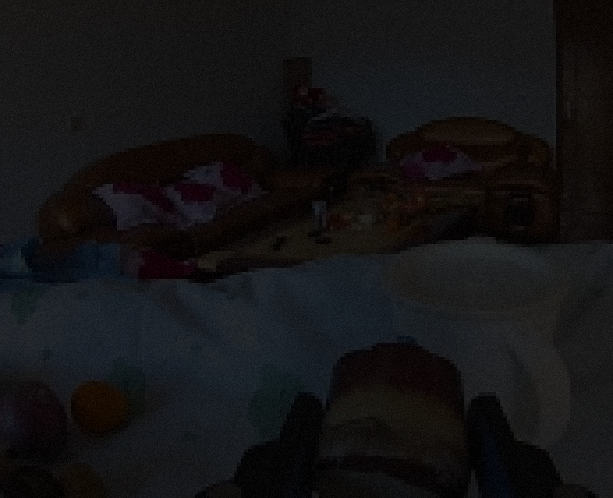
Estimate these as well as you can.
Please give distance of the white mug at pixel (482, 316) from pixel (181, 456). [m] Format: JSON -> {"answer_m": 0.19}
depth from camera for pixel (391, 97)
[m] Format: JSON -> {"answer_m": 4.21}
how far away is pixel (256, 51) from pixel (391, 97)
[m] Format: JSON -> {"answer_m": 1.37}
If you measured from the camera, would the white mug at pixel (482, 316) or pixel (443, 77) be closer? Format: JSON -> {"answer": "white mug at pixel (482, 316)"}
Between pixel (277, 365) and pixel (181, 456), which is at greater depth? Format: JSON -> {"answer": "pixel (277, 365)"}
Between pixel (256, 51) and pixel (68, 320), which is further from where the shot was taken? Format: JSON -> {"answer": "pixel (256, 51)"}
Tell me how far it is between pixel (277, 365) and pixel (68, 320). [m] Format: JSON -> {"answer_m": 0.19}
